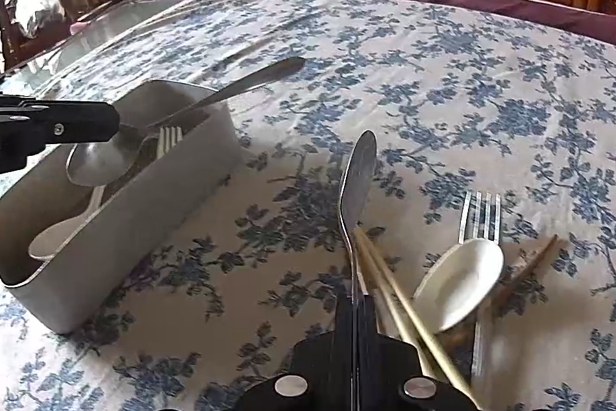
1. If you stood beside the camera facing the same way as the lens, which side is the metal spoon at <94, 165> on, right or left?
Left
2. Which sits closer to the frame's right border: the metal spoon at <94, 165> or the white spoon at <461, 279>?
The white spoon
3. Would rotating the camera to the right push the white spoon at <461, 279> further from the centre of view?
No
